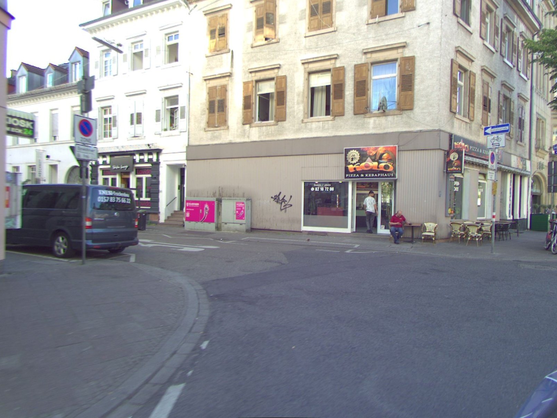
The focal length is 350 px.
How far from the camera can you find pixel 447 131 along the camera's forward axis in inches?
531

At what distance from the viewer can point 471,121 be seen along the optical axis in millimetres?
15214

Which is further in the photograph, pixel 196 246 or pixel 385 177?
pixel 385 177

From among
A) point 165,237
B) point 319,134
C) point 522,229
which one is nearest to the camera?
point 165,237

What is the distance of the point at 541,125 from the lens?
23262 millimetres

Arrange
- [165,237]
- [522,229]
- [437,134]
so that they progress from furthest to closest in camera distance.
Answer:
[522,229]
[165,237]
[437,134]

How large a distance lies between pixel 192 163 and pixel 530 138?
799 inches

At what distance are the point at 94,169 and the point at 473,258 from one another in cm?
2198

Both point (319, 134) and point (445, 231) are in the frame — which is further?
point (319, 134)

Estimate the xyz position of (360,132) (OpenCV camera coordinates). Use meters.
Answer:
(3.46, -3.12, 14.65)

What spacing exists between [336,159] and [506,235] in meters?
8.87

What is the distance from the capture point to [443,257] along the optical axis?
33.7 feet

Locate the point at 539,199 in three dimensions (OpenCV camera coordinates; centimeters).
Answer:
(1907, -69, 2523)

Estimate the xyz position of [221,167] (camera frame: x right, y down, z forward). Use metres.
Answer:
(-2.97, -2.10, 17.88)

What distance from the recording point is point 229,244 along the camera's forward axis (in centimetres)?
1228

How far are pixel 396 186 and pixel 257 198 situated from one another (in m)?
6.44

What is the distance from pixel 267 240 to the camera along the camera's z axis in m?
14.1

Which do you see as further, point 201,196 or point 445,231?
point 201,196

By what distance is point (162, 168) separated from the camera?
65.7 ft

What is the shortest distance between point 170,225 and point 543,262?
16.5 metres

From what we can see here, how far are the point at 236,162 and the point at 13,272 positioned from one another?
11.9 metres

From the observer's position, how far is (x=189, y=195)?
59.5ft

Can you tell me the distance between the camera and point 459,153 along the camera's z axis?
13203mm
